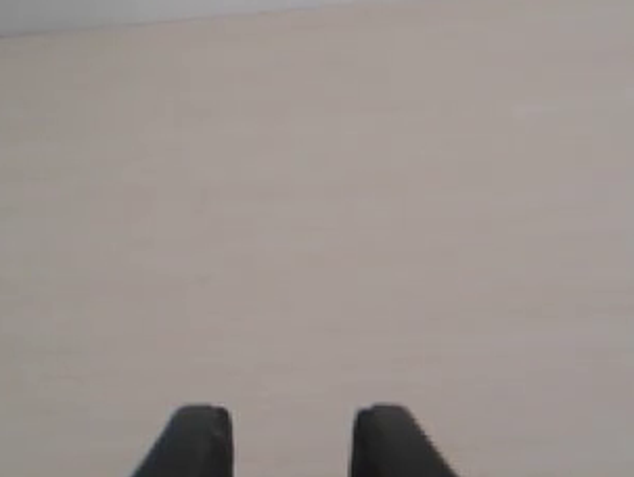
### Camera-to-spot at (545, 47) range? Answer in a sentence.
From where the picture was taken, the spot at (545, 47) is about 659 mm away.

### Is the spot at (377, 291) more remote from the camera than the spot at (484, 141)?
no

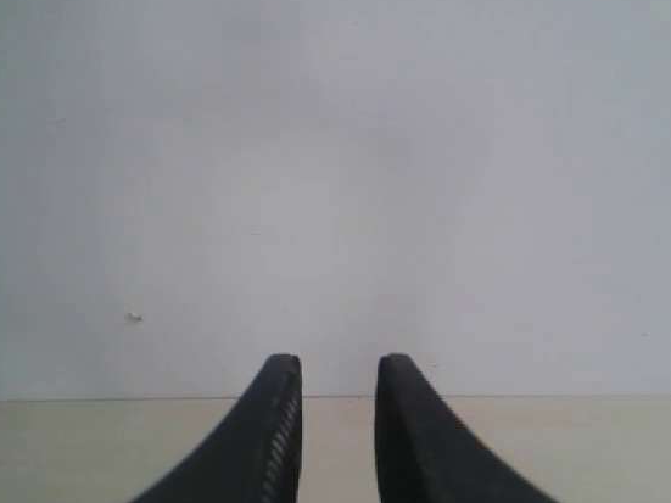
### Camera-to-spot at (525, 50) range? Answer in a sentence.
From where the picture was taken, the spot at (525, 50) is about 538 mm away.

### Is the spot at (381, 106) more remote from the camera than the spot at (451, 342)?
no

